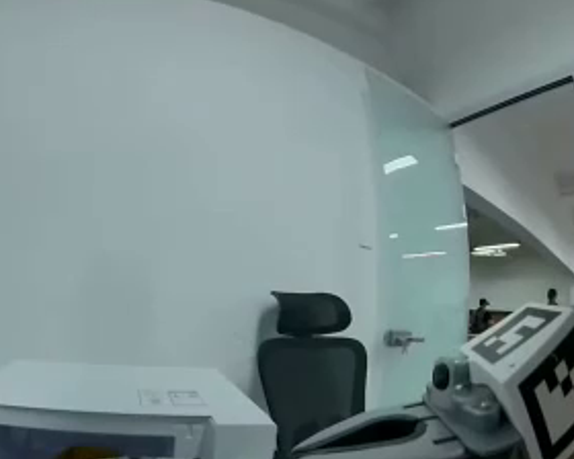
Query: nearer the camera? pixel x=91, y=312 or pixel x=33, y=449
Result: It's pixel x=33, y=449.
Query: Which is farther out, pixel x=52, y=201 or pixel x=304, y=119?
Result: The farther one is pixel x=304, y=119.
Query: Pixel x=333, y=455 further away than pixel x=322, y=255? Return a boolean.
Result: false
